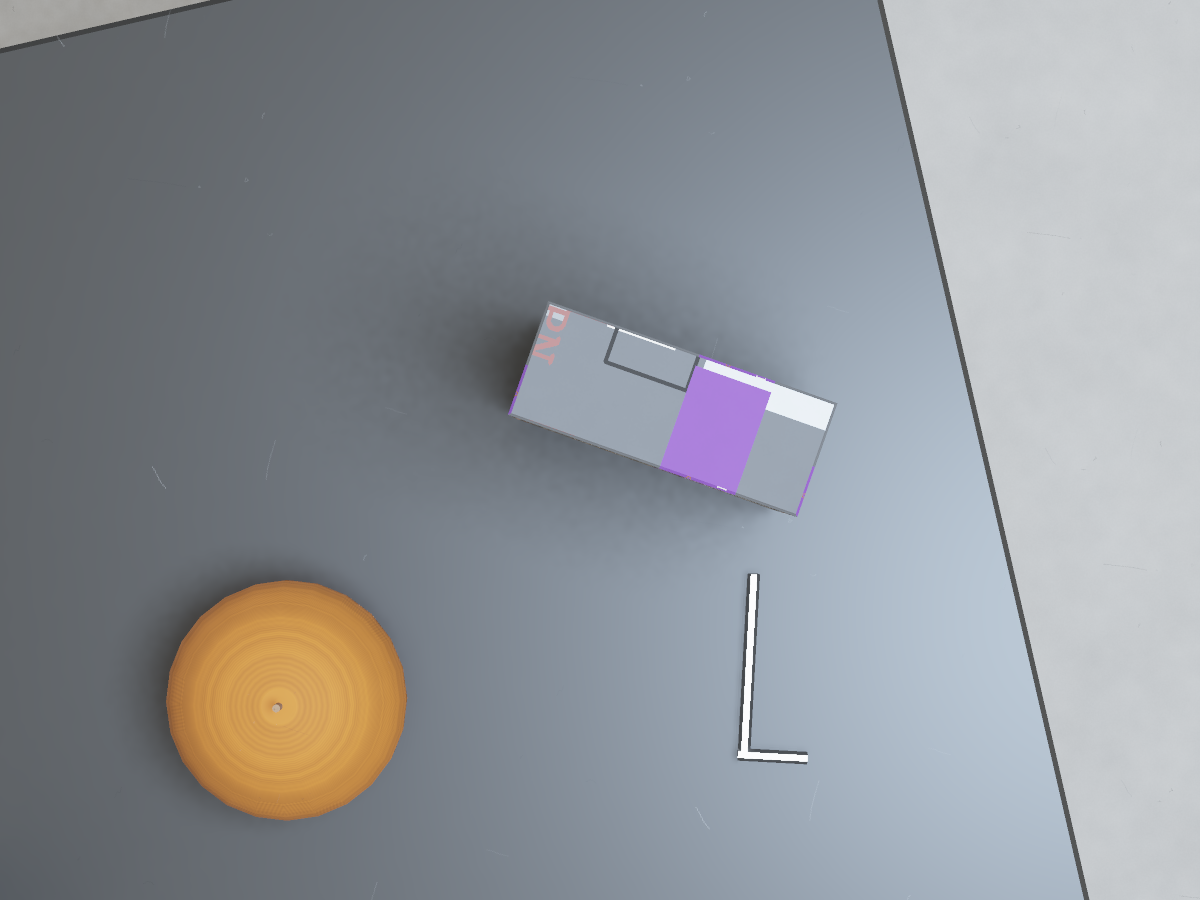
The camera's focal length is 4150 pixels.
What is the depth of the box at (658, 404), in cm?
123.4
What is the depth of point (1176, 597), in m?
2.114
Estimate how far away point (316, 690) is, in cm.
133.2
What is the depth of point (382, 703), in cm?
134.5
